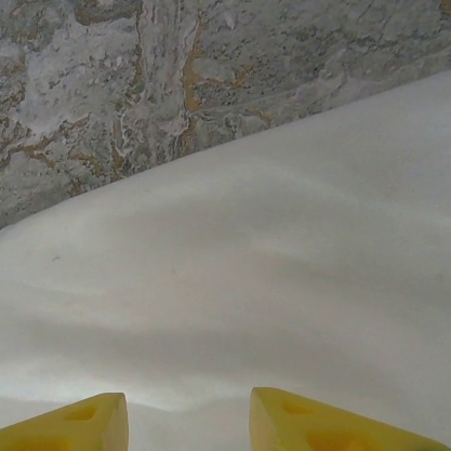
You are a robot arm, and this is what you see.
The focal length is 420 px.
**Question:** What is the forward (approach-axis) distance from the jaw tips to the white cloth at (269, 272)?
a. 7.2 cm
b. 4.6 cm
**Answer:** b. 4.6 cm

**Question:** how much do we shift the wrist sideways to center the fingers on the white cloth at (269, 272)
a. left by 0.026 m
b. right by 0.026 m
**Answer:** b. right by 0.026 m

